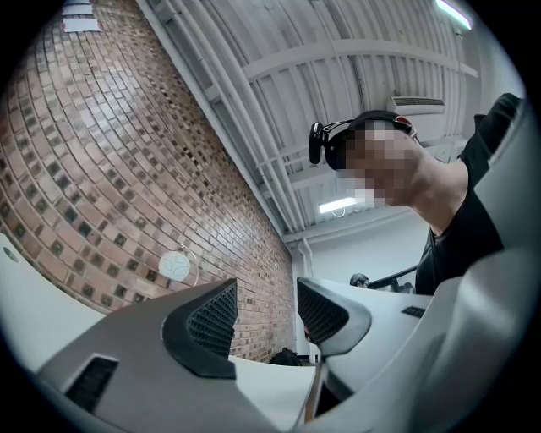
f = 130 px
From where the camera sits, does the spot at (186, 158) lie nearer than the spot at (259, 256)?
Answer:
Yes.
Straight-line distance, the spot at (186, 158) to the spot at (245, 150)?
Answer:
4.4 ft.
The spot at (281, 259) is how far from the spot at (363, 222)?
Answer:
6.7 ft.
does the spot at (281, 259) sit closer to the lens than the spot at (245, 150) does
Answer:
No.
